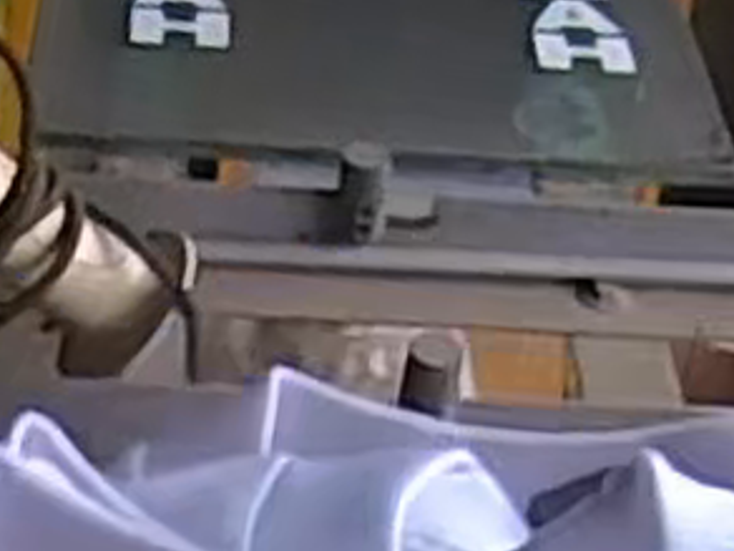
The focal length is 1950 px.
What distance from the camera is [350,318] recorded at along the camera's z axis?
987mm

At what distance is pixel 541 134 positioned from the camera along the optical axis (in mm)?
1163

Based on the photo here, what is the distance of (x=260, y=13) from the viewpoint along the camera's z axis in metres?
1.257

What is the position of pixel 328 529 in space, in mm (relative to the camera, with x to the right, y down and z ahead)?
(-7, 47, 367)

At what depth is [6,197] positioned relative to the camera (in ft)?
2.884

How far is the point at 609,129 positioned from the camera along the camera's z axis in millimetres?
1169

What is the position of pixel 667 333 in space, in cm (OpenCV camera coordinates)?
(15.7, 3.0, 102.3)

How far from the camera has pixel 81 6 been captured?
122.5 centimetres

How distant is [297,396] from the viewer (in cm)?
41.1

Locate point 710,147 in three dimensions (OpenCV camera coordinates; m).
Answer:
(0.205, -0.077, 1.165)

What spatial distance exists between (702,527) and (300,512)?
0.082m

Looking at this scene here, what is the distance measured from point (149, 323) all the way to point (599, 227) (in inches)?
10.25

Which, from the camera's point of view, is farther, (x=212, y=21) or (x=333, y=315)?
(x=212, y=21)

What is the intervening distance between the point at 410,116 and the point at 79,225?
1.020 ft

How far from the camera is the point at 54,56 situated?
118.9cm

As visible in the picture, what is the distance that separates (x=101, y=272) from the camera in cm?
92.0

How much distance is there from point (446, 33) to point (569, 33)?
79 millimetres

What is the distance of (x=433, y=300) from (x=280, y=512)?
2.097 feet

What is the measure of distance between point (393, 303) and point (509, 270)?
0.068 metres

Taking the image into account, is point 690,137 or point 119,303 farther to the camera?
point 690,137
